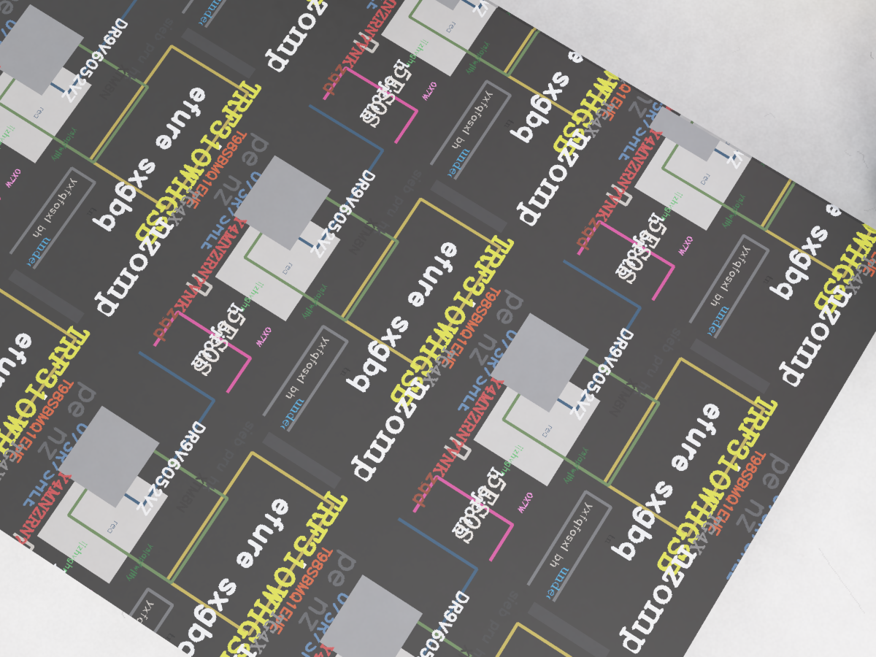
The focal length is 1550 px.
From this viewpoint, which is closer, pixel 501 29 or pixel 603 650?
pixel 603 650

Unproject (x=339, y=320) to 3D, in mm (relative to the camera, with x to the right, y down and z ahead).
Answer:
(-21, -2, 335)

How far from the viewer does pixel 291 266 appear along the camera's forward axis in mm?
337

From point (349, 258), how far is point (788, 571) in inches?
4.80

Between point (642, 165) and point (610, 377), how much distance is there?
0.05 meters

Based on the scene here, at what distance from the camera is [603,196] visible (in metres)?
0.34

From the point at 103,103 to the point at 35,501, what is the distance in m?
0.09

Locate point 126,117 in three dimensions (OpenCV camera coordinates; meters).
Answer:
(-0.069, -0.047, 0.344)

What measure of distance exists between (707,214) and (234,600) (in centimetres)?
13.1

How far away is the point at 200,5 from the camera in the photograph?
350 millimetres

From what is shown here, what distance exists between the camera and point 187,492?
0.33 meters

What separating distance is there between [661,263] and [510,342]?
3.7 cm

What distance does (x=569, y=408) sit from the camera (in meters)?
0.33

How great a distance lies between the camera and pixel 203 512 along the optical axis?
0.33 m

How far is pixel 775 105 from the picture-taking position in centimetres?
37.4

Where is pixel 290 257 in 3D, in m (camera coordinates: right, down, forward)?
(-0.032, -0.015, 0.338)

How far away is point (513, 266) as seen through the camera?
13.28 inches

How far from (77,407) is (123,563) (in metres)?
0.04

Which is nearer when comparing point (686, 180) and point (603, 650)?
point (603, 650)

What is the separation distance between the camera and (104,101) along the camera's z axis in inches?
13.58
